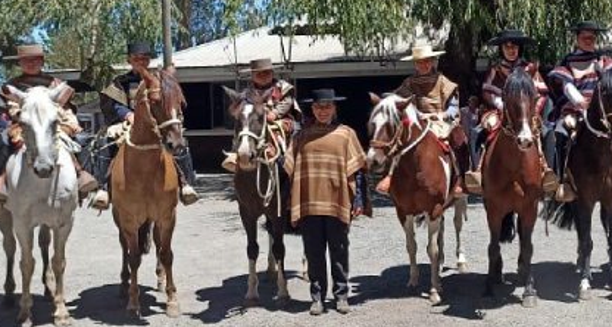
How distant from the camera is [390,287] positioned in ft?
32.3

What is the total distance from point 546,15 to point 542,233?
14.2 ft

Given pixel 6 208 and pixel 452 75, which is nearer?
pixel 6 208

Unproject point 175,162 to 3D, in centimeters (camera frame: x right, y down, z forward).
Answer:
(-123, -1, 909)

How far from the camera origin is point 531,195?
8.63 meters

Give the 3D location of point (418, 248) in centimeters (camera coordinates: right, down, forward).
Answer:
(150, 113, 1251)

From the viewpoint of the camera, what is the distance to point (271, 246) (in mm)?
9403

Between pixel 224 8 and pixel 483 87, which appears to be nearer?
pixel 483 87

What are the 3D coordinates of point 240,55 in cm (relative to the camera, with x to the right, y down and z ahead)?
(-182, -303, 2652)

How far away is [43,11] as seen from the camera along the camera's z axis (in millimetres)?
23231

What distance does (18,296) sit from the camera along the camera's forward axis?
9.80 m

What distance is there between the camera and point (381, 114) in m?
8.92

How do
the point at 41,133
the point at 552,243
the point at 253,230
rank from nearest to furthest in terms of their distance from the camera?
the point at 41,133 < the point at 253,230 < the point at 552,243

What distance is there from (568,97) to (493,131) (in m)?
0.81

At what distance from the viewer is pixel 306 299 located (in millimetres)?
9404

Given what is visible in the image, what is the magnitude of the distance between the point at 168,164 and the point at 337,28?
23.8ft

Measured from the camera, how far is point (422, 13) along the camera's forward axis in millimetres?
15760

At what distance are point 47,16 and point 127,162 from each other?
15593 mm

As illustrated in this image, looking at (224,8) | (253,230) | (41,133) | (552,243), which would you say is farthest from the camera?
(224,8)

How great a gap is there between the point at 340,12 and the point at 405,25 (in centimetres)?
143

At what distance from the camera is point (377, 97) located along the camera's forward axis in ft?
30.4

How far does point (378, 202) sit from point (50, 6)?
32.4 ft
